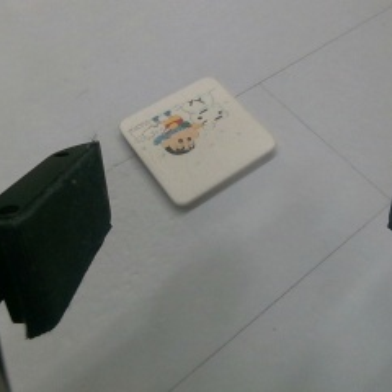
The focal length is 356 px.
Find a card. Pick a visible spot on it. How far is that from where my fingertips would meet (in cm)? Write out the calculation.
Where the fingertips would meet: at (242, 180), depth ≈ 10.8 cm
Card: at (198, 139), depth ≈ 16.7 cm
Forward = object depth − fingertip depth = 16.7 − 10.8 = 5.9 cm
Right of the fingertips ≈ -1.8 cm
Down from the fingertips ≈ -2.2 cm
Straight-line distance = √(forward² + right² + down²) = √(5.9² + (-1.8)² + (-2.2)²) = 6.5 cm
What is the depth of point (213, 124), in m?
0.171
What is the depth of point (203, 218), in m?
0.153
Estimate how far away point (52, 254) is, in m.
0.074
